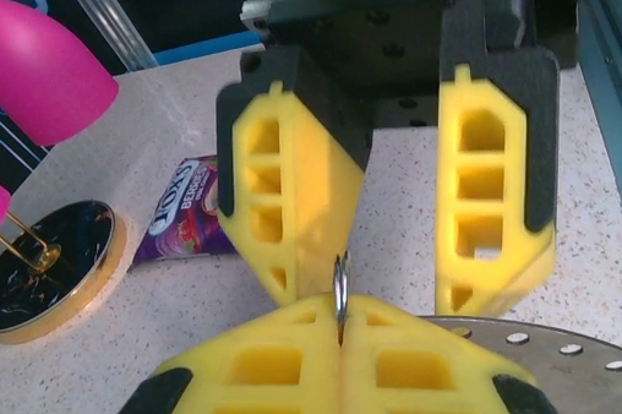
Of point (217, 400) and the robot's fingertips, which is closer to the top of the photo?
the robot's fingertips
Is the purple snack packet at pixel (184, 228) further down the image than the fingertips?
no
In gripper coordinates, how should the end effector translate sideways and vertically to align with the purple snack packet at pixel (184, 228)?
left: 14.1 centimetres, down: 18.4 centimetres
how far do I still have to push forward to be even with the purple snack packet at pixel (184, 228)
roughly 27.4 centimetres
